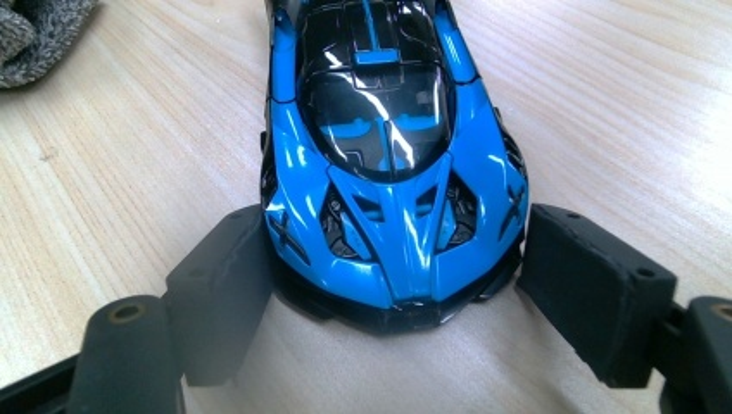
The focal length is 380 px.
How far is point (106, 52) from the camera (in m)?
0.15
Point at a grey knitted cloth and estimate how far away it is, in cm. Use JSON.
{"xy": [42, 23], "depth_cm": 14.4}
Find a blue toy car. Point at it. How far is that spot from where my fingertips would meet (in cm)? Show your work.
Where the fingertips would meet: pixel (395, 228), depth ≈ 11.2 cm
Blue toy car: pixel (394, 183), depth ≈ 9.3 cm
Forward = object depth − fingertip depth = 9.3 − 11.2 = -1.9 cm
Right of the fingertips ≈ -0.2 cm
Down from the fingertips ≈ -1.2 cm
Straight-line distance = √(forward² + right² + down²) = √((-1.9)² + (-0.2)² + (-1.2)²) = 2.3 cm
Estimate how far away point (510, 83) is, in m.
0.14
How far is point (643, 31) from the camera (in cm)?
15.8
